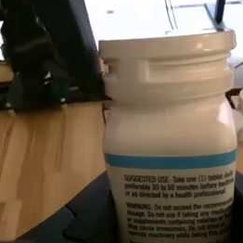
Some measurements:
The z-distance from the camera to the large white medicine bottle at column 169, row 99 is 0.07 m.
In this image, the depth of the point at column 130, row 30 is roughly 2.54 m.
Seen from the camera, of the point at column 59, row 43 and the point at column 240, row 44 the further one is the point at column 240, row 44.
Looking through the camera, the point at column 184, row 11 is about 2.75 m away.
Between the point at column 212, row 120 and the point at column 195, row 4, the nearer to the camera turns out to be the point at column 212, row 120.
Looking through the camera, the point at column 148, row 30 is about 2.52 m away.
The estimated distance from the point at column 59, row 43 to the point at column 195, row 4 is 3.03 m.
